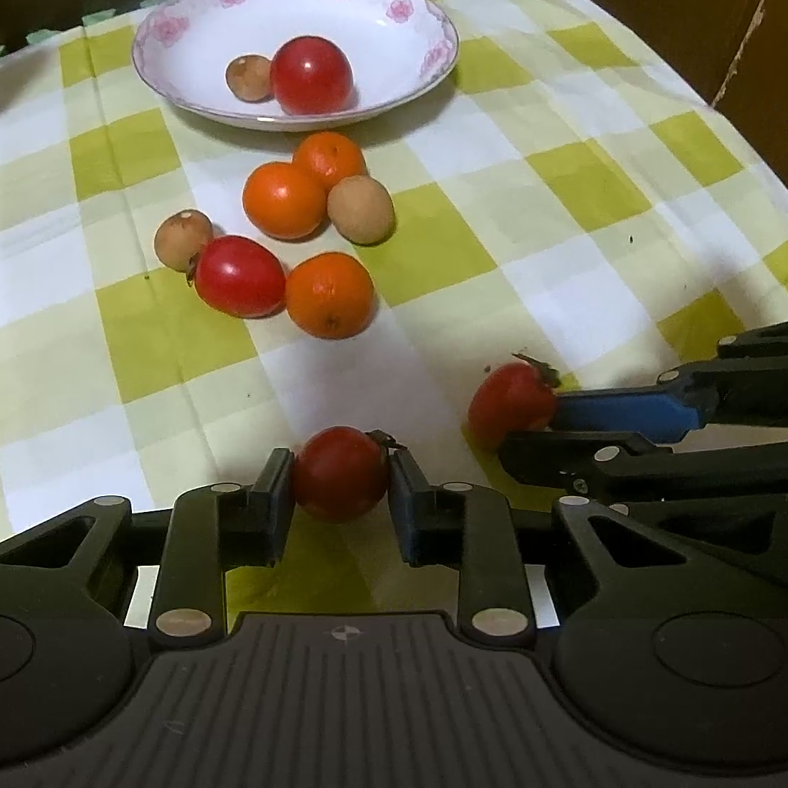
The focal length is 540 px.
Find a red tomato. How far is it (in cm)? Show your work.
Position in the image: (338, 472)
Edge pixels: (340, 426), (340, 522)
Size in pixels = 522 - 426 = 96 px
Actual size ~ 2.6 cm
Distance = focal length * actual size / size in pixels = 540 * 2.6 / 96 = 14.6 cm
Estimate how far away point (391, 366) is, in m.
0.201
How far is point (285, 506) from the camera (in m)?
0.120
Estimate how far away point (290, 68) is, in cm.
22.8
